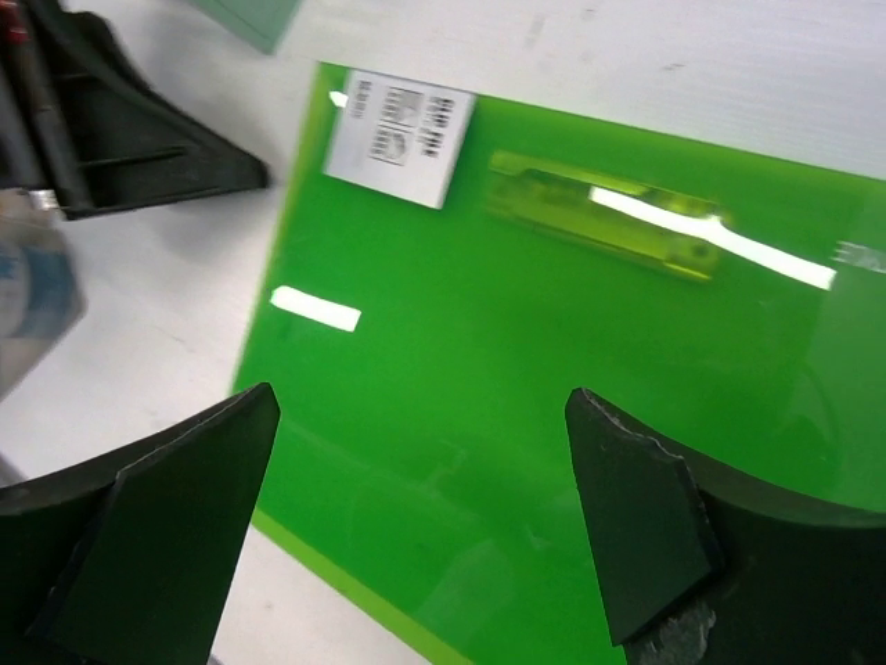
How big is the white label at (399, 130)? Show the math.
Actual size ≈ 5.4 cm
Edge pixels: (384, 191), (413, 81)
Size in pixels = sqrt((413 - 384)^2 + (191 - 81)^2) = 114 px
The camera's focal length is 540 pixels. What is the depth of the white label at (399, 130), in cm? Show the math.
Distance = focal length * actual size / size in pixels = 540 * 5.4 / 114 = 25.6 cm
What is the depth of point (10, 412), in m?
0.41
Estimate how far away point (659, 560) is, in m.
0.09
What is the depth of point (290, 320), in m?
0.29
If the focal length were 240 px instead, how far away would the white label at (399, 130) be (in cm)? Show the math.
Distance = focal length * actual size / size in pixels = 240 * 5.4 / 114 = 11.4 cm
